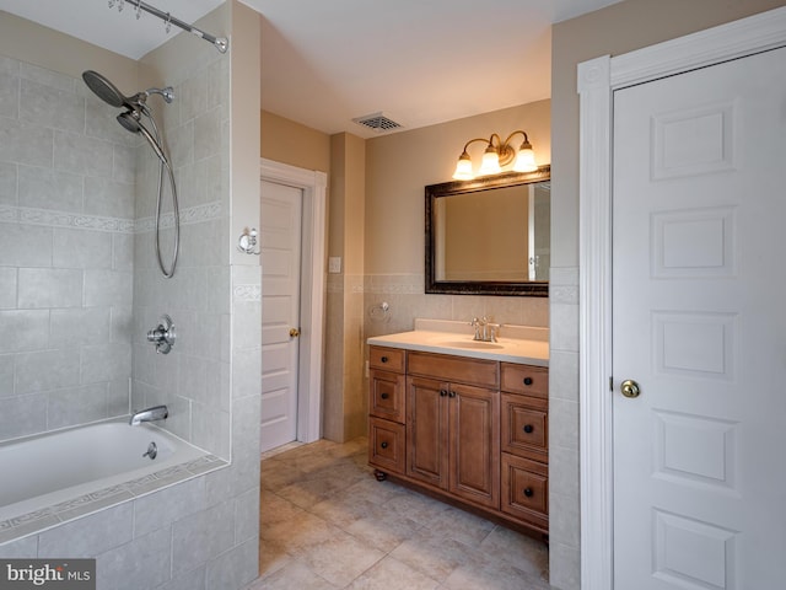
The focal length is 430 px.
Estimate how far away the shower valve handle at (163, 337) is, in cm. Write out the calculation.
Endpoints: (171, 318), (148, 342)
Physical size ≈ 15.5 cm
Size in pixels = √((171 − 148)² + (342 − 318)²) = 33 px
Depth = focal length × physical size / size in pixels = 430 × 15.5 / 33 = 202.0 cm
